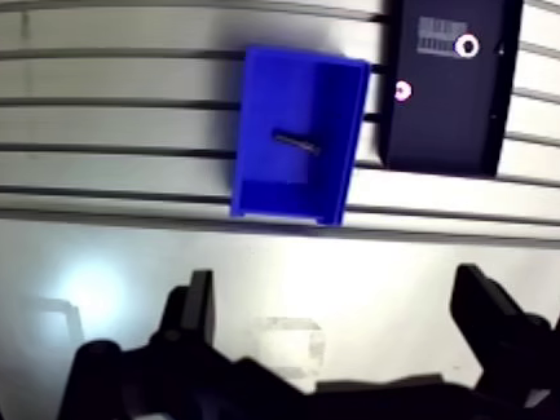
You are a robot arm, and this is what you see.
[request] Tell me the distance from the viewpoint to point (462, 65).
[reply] Approx. 46.0 centimetres
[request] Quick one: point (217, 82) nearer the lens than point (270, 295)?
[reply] Yes
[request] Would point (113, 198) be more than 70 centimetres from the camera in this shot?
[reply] No
